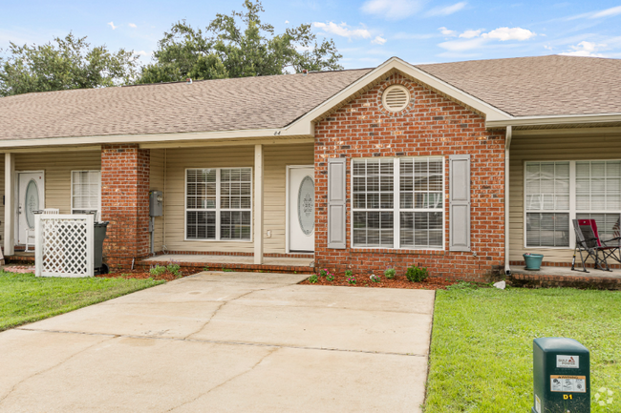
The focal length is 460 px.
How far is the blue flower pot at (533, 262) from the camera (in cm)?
793.4
